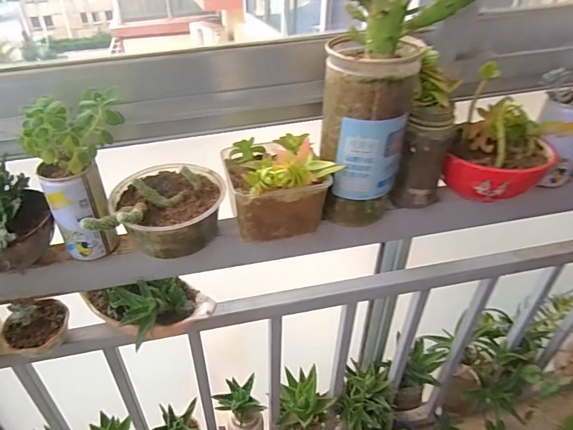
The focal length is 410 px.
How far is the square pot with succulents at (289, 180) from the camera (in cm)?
50.9
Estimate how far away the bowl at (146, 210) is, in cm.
51.1
